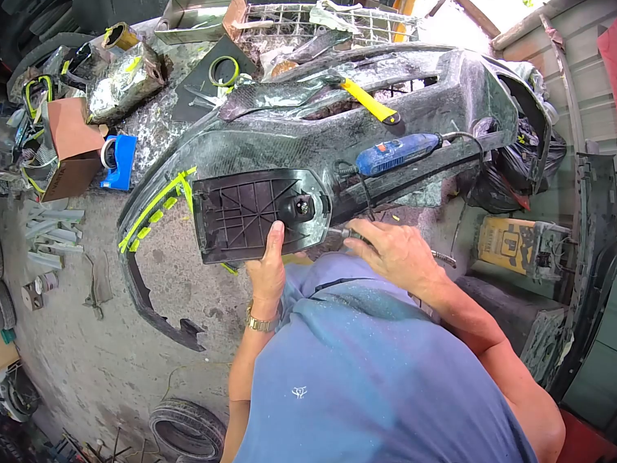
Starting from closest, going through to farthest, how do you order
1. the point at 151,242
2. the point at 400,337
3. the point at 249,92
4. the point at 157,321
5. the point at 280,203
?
the point at 400,337 → the point at 280,203 → the point at 249,92 → the point at 157,321 → the point at 151,242

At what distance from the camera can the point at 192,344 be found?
2.732 ft

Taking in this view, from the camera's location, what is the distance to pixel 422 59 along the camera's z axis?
0.46 metres

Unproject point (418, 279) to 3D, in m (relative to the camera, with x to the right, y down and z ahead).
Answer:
(0.144, 0.064, 0.303)

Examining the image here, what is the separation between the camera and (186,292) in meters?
1.45

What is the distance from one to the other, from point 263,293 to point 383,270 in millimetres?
169

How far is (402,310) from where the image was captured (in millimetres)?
345

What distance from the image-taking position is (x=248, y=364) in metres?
0.35

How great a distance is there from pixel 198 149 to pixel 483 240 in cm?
167.2

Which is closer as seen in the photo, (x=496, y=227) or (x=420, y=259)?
(x=420, y=259)

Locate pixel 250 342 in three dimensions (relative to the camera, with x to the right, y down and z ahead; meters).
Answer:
(-0.089, 0.171, 0.353)

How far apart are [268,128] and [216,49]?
0.36 metres

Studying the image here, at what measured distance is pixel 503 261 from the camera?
1170 mm

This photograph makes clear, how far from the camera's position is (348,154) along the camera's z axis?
461 mm

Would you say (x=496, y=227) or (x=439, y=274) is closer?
(x=439, y=274)

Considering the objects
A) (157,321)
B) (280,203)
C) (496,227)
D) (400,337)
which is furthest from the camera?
(496,227)

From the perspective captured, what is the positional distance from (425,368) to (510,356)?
18.2 cm

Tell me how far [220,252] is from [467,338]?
1.265 ft

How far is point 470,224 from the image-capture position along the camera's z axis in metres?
1.51

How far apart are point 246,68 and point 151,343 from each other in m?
1.92

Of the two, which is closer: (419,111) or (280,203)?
(280,203)

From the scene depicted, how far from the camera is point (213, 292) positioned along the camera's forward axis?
4.732 feet

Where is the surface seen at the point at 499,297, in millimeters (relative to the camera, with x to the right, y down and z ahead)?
(1047, 363, 1046)
